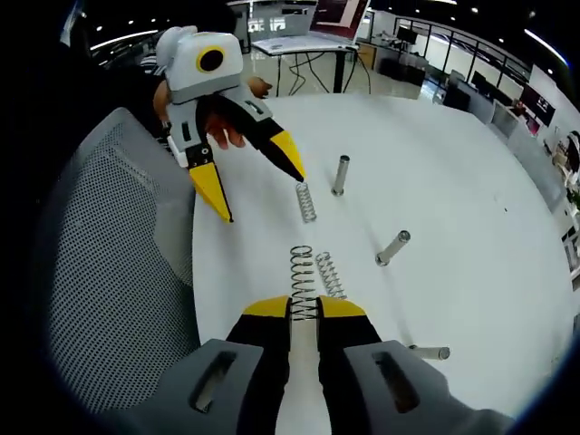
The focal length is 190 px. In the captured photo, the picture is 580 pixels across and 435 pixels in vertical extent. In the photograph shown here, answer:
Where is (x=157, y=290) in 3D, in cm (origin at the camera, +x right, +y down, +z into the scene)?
(-15.4, 8.4, 15.7)

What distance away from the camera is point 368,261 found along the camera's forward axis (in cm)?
19.6

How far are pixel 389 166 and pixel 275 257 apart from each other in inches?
9.22

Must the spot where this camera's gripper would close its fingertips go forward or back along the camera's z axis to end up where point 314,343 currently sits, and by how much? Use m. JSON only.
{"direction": "forward", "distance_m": 0.024}

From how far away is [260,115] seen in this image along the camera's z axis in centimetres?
16.3

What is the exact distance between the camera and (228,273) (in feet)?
0.627

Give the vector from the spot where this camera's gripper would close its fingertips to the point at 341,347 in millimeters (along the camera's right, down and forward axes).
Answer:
(12, -12, -67)

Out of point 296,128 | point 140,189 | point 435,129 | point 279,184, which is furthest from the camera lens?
point 435,129

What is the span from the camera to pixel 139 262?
0.486ft

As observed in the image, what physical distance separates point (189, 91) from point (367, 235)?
0.243m

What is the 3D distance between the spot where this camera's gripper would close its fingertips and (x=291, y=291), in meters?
0.058

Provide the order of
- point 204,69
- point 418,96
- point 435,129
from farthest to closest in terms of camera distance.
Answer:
point 418,96
point 435,129
point 204,69

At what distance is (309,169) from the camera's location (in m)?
0.279

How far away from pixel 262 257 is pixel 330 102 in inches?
16.63

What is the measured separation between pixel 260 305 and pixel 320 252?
0.119 metres

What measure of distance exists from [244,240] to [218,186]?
9.3 cm

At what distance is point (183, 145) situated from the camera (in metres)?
0.130

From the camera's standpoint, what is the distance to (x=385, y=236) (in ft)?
0.700

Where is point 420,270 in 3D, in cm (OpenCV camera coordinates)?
(14.5, 6.7, 18.6)

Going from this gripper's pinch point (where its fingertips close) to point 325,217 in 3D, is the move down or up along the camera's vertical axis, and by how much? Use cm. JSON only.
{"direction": "up", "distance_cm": 5.7}

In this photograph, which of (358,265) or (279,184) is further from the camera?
(279,184)

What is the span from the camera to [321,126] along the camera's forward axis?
0.355 metres

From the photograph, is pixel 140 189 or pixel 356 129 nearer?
pixel 140 189

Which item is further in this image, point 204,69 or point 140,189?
point 140,189

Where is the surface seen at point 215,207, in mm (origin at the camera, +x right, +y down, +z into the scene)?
(-61, -5, 133)

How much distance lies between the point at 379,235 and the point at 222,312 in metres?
0.196

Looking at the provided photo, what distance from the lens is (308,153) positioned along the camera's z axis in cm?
30.2
